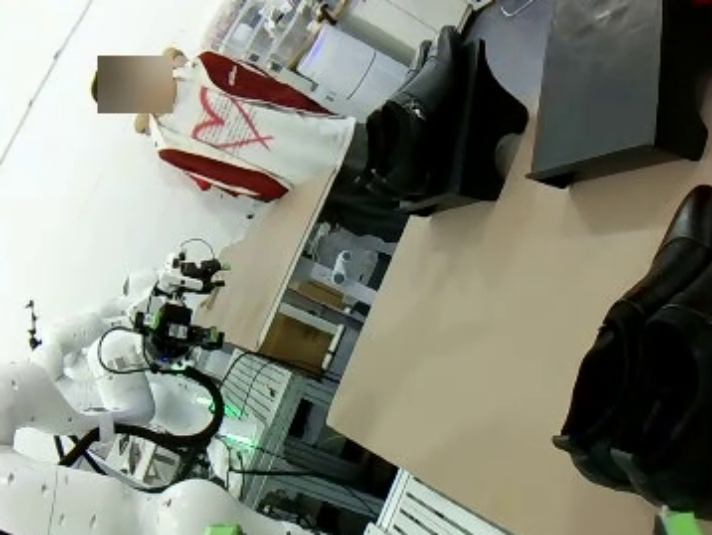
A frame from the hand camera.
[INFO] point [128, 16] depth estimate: 4598 mm
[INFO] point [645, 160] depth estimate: 693 mm
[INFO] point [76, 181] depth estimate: 4495 mm
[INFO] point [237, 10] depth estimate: 4810 mm
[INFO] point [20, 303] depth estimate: 4351 mm
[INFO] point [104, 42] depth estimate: 4549 mm
